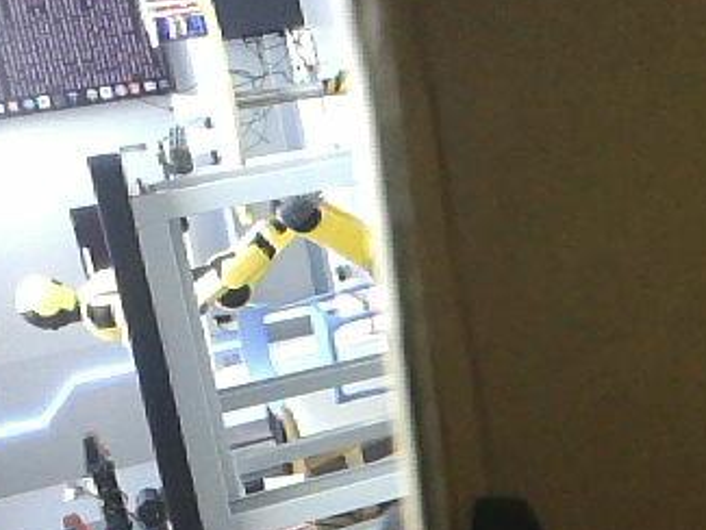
<question>Could you estimate how far the surface at [174, 298] is from the camera?</question>
<answer>4.5 feet or so.</answer>
<question>The surface at [107, 385] and the surface at [253, 44]: which one is nearer to the camera?</question>
<answer>The surface at [253, 44] is the nearer one.</answer>
<question>Which object, the surface at [476, 487] or the surface at [135, 133], has more distance to the camera?</question>
<answer>The surface at [135, 133] lies farther out.</answer>
<question>Please estimate how far the surface at [107, 385] lies from the surface at [155, 237].</question>
<answer>Somewhere around 12.1 feet.</answer>
<question>what's the real distance the surface at [174, 298] to the surface at [135, 133]</question>
<answer>About 11.4 feet.</answer>
<question>Estimate, in the real 3D scene, the distance from the surface at [164, 276] to the surface at [253, 44].</question>
<answer>About 8.0 feet.</answer>
<question>Camera distance of the surface at [164, 276]?</question>
<answer>Its depth is about 4.5 feet.</answer>
